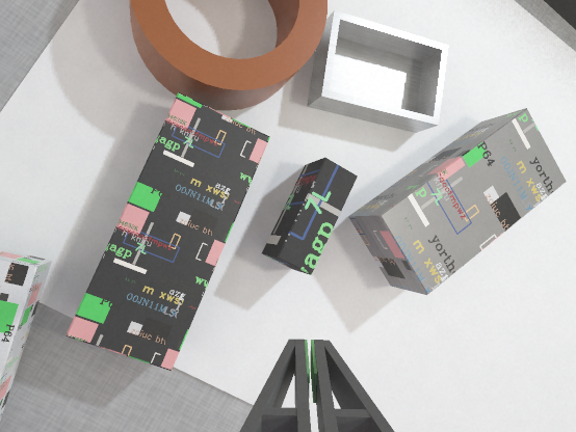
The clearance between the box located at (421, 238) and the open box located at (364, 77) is 2.1 cm.
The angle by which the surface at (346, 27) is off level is 89°.
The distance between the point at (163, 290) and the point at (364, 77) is 19.5 cm.
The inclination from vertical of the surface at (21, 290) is 89°.
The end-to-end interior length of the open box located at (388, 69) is 7.5 cm.
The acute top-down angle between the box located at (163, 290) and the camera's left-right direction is 67°.
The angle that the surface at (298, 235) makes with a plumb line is 90°.
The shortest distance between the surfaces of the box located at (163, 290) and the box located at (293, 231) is 3.1 cm.
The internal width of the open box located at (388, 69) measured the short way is 4.7 cm.
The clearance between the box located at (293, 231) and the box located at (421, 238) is 2.0 cm.
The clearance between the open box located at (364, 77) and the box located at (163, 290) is 4.6 cm.
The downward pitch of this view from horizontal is 73°.
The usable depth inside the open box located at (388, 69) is 2.3 cm.
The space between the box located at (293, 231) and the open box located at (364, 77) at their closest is 4.0 cm.
